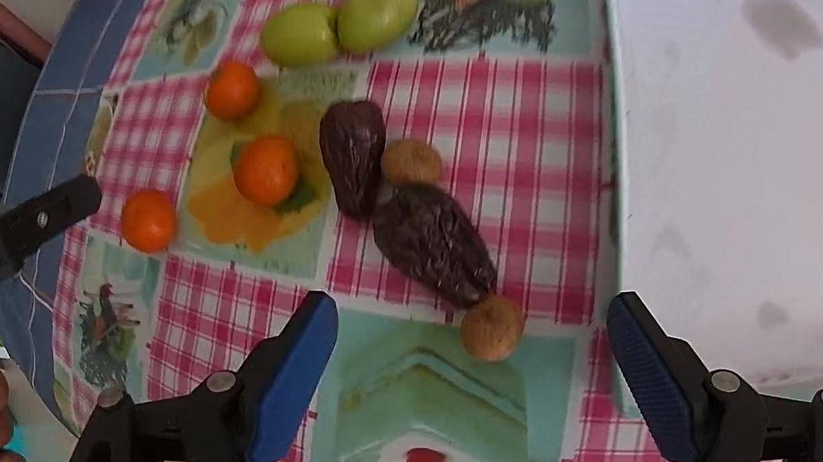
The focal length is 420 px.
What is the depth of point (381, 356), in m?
0.176
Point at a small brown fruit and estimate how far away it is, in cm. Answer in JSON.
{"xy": [491, 329], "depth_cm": 15.3}
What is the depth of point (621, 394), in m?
0.150
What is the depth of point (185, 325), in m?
0.196
